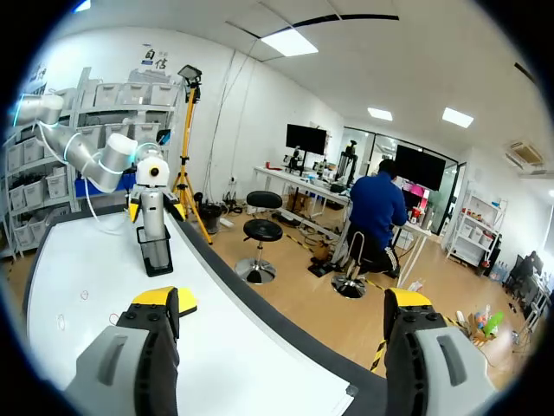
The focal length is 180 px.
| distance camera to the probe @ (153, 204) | 31 centimeters |
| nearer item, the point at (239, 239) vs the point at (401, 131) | The point at (239, 239) |
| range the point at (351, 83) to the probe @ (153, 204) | 369 centimeters |
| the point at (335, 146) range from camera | 537 centimeters |
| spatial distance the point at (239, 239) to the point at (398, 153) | 209 centimeters |
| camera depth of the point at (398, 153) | 168 centimeters |
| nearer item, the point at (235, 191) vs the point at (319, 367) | The point at (319, 367) |
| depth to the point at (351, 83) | 262 centimeters |
